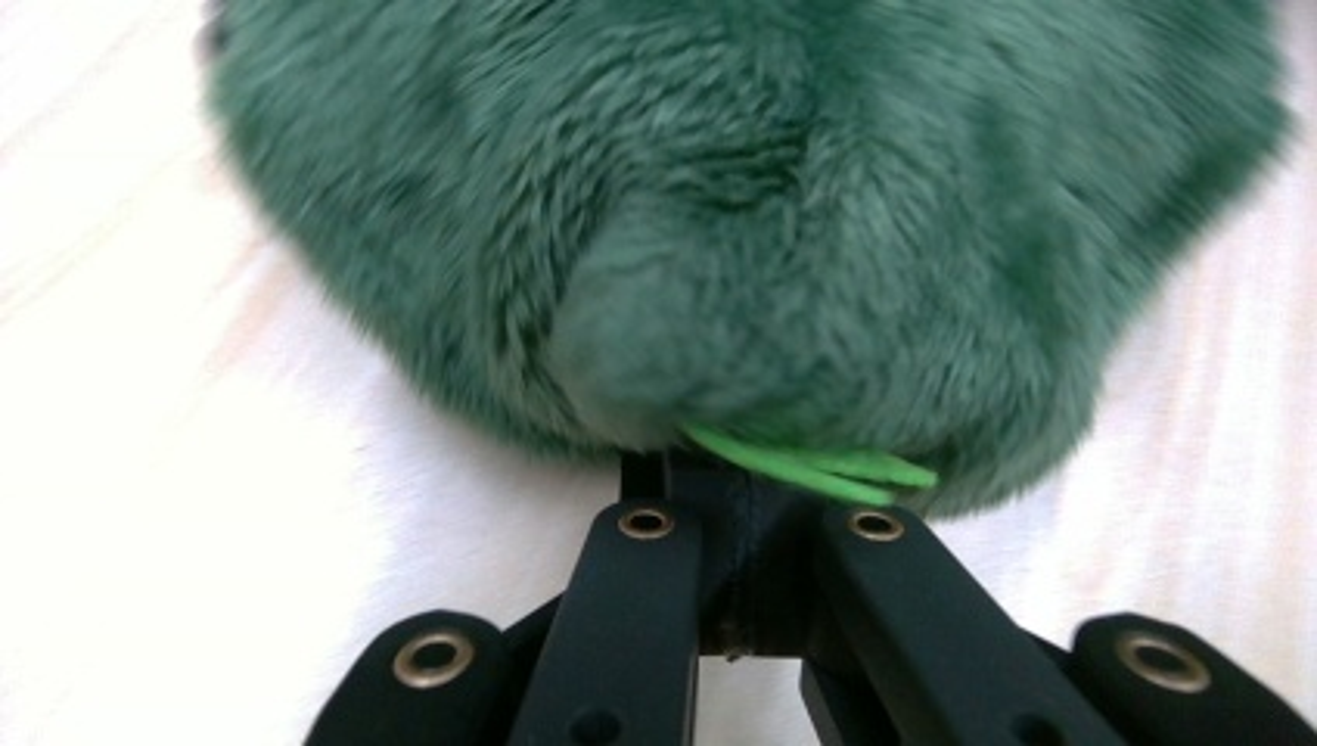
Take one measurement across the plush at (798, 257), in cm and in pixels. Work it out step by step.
Actual size ≈ 10.8 cm
Endpoints: (305, 257), (1178, 257)
Size in pixels = 1178 − 305 = 873 px
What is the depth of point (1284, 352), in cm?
13.5
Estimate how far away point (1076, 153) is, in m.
0.08
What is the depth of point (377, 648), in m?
0.06
